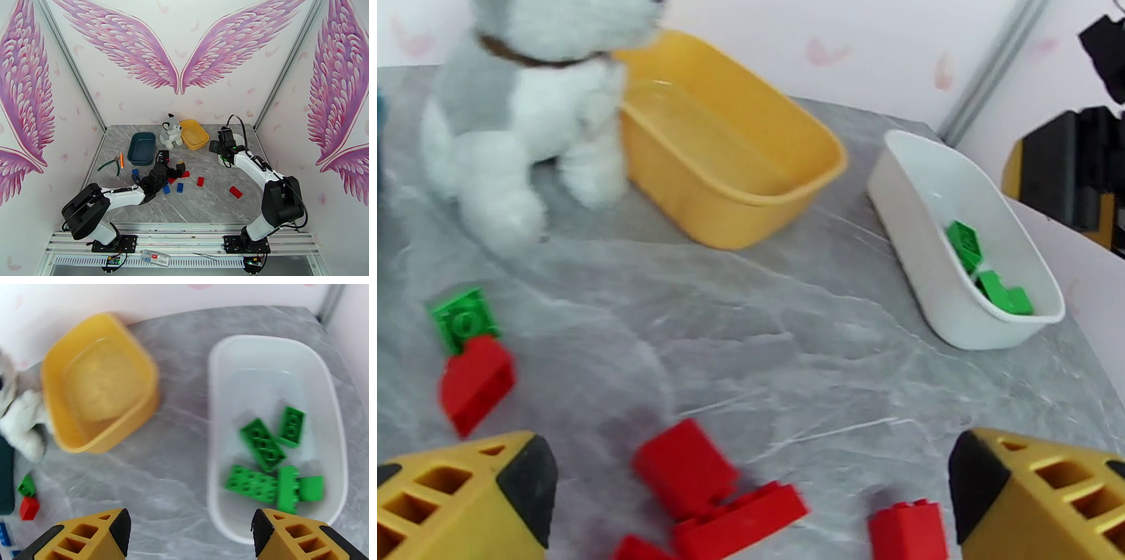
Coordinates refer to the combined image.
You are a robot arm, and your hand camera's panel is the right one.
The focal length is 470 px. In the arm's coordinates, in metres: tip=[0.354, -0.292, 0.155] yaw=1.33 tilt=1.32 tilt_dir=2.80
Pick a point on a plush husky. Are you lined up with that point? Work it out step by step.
Plush husky: at (547, 52)
Going straight down, the gripper lands at: (644, 541)
Error right in the picture ~ -0.108 m
Error up in the picture ~ 0.181 m
Picture right, in the arm's axes = (cos(yaw), sin(yaw)) = (cos(1.33), sin(1.33)) = (0.238, 0.971)
Picture up, in the arm's axes = (-sin(yaw), cos(yaw)) = (-0.971, 0.238)
Move = error right * picture right + error up * picture up = -0.108 * (0.238, 0.971) + 0.181 * (-0.971, 0.238) = (-0.201, -0.062) m
Goal = tip + move = (0.354, -0.292) + (-0.201, -0.062) = (0.153, -0.354) m
Length of the move = sqrt((-0.201)**2 + (-0.062)**2) = 0.210 m
Lined up (within 0.02 m)? 0.210 >= 0.02, so no
